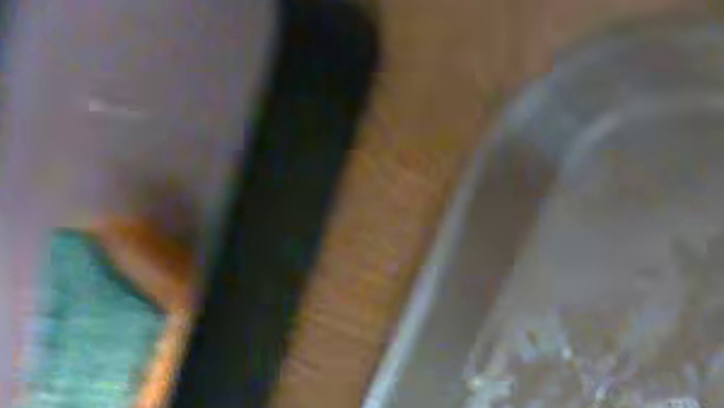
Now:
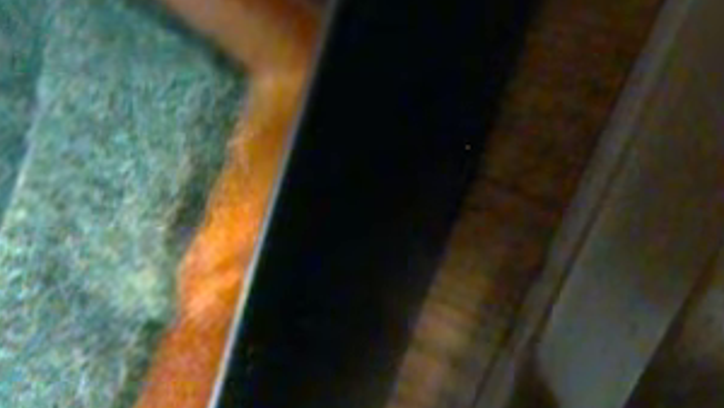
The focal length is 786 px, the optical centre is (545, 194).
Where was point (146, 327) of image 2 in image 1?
out of view
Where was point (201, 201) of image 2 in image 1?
[143, 372]
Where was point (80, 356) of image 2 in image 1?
out of view
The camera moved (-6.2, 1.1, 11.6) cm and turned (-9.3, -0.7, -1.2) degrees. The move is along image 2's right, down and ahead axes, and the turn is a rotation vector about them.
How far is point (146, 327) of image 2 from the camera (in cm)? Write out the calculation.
Match in image 1: out of view, so can't triangulate
Depth by eye ≈ 11.6 cm
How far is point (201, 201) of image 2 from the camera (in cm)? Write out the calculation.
Match in image 1: (143, 372)
Lens distortion: small
Without the rotation = (143, 372) rotated by (9.3, 0.7, 1.2) degrees = (162, 233)
Shift in x = 162 - 201 = -39 px
Pixels from centre = 162 - 545 = -383 px
Depth = (focal length · move right - pixels from centre · move ahead) / shift = (786 · (-6.2) - (-383) · 11.6) / (-39) = (-4873.2 - (-4442.8)) / (-39) = -430.4 / (-39) = 11.0 cm
